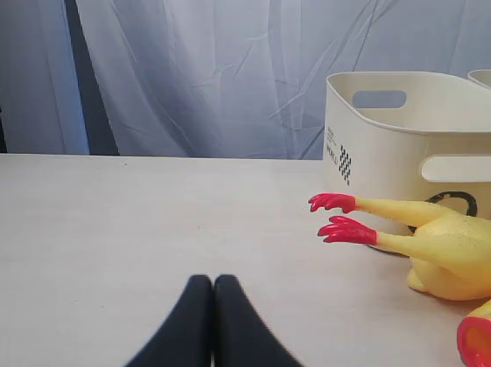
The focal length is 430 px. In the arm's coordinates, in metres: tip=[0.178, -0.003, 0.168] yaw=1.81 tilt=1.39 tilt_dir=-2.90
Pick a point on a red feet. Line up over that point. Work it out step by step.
Red feet: at (343, 219)
Going straight down, the gripper lands: below the image
Error right in the image ≈ 0.111 m
Error up in the image ≈ 0.212 m
Image right, in the arm's axes = (cos(yaw), sin(yaw)) = (cos(1.81), sin(1.81)) = (-0.237, 0.972)
Image up, in the arm's axes = (-sin(yaw), cos(yaw)) = (-0.972, -0.237)
Move = error right × image right + error up × image up = 0.111 × (-0.237, 0.972) + 0.212 × (-0.972, -0.237) = (-0.232, 0.058) m
Goal = tip + move = (0.178, -0.003) + (-0.232, 0.058) = (-0.054, 0.055) m
Distance to move = √((-0.232)² + 0.058²) = 0.239 m
Lined up before the move (within 0.02 m)? 0.239 ≥ 0.02, so no
